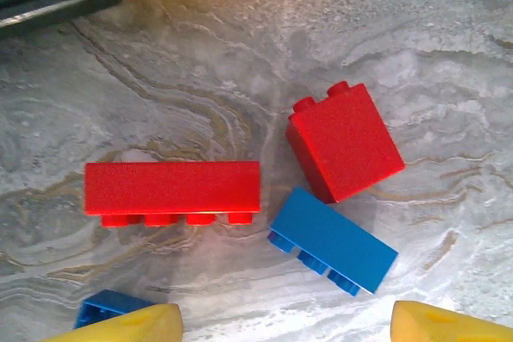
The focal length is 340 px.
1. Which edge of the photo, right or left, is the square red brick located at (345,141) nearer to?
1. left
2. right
2
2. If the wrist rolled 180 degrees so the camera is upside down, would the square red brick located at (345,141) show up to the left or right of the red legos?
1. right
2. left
2
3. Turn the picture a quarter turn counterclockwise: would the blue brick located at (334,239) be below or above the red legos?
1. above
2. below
1
